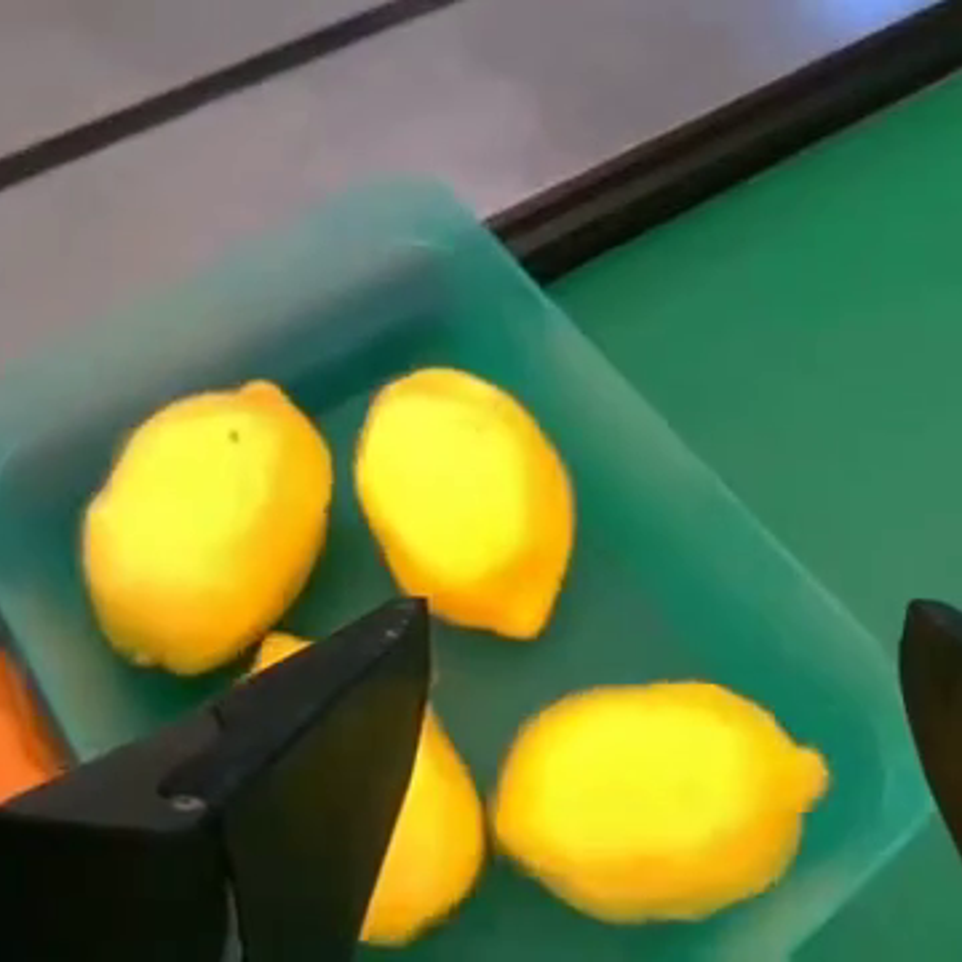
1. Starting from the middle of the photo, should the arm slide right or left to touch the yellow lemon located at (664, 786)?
right
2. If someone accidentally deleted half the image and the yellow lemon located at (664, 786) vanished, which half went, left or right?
right
